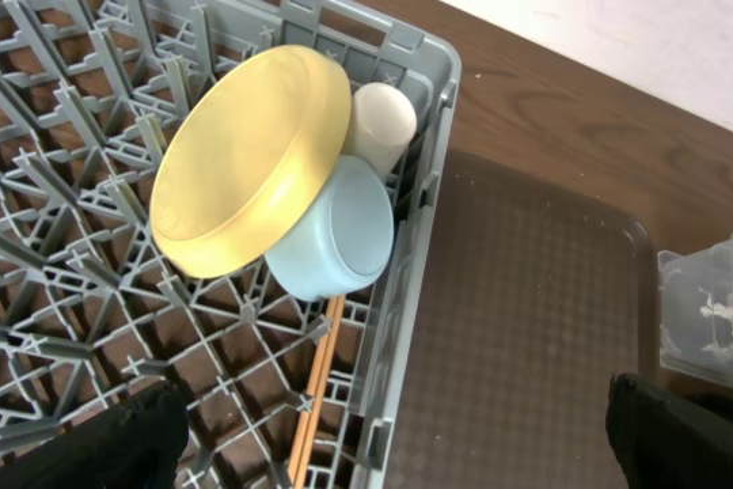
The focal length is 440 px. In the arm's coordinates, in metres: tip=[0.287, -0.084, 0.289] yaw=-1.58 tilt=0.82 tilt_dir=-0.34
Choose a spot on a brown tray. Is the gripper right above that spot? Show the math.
Brown tray: pixel (538, 319)
Going straight down, the gripper lands at: (272, 390)
Gap right in the image ≈ 0.260 m
Gap up in the image ≈ 0.070 m
Image right, in the arm's axes = (cos(yaw), sin(yaw)) = (cos(-1.58), sin(-1.58)) = (-0.009, -1.000)
Image up, in the arm's axes = (-sin(yaw), cos(yaw)) = (1.000, -0.009)
Move = gap right * image right + gap up * image up = 0.260 * (-0.009, -1.000) + 0.070 * (1.000, -0.009) = (0.068, -0.261) m
New position = tip + move = (0.287, -0.084) + (0.068, -0.261) = (0.355, -0.345) m
Distance to move = sqrt(0.068^2 + (-0.261)^2) = 0.270 m
Lined up (within 0.02 m)? 0.270 >= 0.02, so no
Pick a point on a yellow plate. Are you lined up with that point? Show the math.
Yellow plate: pixel (254, 150)
Going straight down, the gripper lands at: (272, 390)
Gap right in the image ≈ -0.034 m
Gap up in the image ≈ 0.143 m
Image right, in the arm's axes = (cos(yaw), sin(yaw)) = (cos(-1.58), sin(-1.58)) = (-0.009, -1.000)
Image up, in the arm's axes = (-sin(yaw), cos(yaw)) = (1.000, -0.009)
Move = gap right * image right + gap up * image up = -0.034 * (-0.009, -1.000) + 0.143 * (1.000, -0.009) = (0.143, 0.033) m
New position = tip + move = (0.287, -0.084) + (0.143, 0.033) = (0.430, -0.051) m
Distance to move = sqrt(0.143^2 + 0.033^2) = 0.147 m
Lined up (within 0.02 m)? 0.147 >= 0.02, so no
